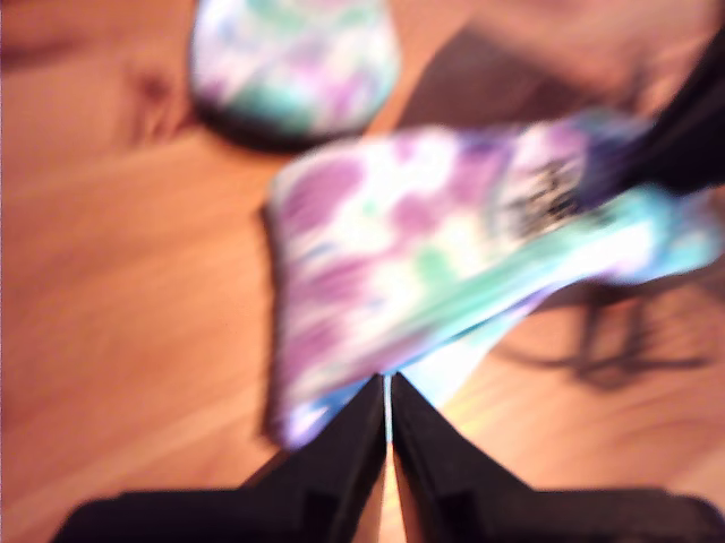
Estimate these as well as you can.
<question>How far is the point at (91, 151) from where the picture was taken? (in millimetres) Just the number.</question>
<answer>177</answer>
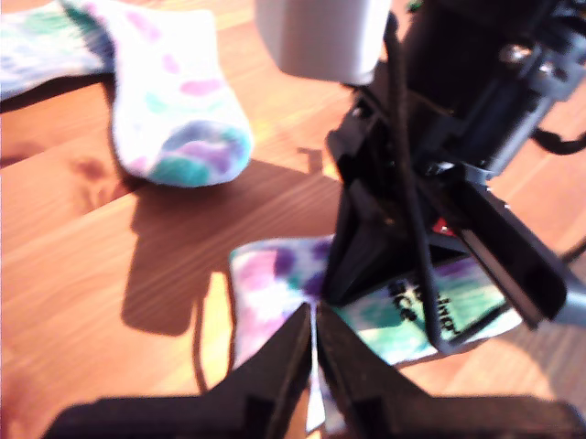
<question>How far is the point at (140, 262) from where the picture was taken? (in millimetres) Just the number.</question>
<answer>211</answer>
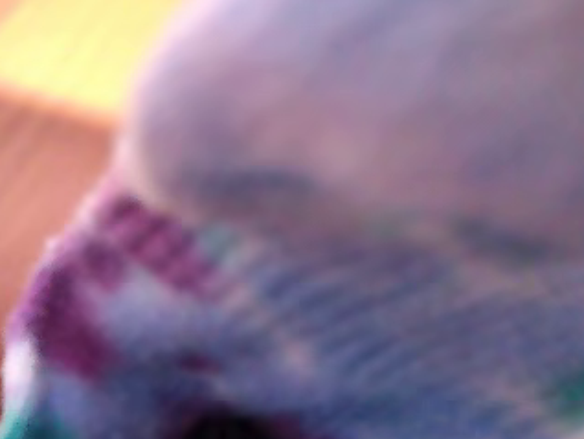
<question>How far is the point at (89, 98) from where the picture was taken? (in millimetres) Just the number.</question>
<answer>147</answer>
